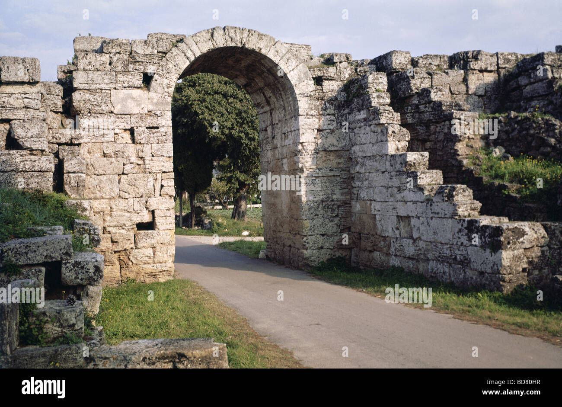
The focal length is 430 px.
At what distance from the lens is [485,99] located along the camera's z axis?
1119 centimetres

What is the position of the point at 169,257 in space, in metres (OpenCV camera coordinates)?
(-2.40, 1.15, 9.25)

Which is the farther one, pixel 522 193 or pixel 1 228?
pixel 522 193

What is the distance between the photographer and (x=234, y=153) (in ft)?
78.0

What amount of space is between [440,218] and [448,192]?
18.7 inches

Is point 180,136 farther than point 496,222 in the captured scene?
Yes

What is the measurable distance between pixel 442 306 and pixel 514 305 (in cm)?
101

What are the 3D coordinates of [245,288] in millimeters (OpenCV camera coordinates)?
(-719, 1717, 8680)

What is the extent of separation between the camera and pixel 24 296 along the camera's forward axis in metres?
3.61

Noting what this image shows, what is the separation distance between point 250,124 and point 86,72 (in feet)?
49.8

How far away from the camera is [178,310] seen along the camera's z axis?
685 centimetres

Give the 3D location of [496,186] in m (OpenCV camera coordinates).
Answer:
(4.22, -0.34, 8.42)

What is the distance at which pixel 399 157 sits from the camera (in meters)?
8.73

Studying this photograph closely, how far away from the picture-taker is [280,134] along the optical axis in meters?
11.4

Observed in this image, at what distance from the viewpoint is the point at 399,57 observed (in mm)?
10703

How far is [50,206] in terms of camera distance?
725 cm

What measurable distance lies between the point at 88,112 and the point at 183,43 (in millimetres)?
2517

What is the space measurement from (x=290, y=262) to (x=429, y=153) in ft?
14.2

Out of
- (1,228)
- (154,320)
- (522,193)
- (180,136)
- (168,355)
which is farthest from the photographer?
(180,136)

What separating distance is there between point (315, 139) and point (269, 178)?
2241 millimetres

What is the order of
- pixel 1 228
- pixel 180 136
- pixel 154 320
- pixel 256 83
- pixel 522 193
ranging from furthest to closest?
pixel 180 136 → pixel 256 83 → pixel 522 193 → pixel 154 320 → pixel 1 228

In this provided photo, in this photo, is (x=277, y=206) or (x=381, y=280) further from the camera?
(x=277, y=206)
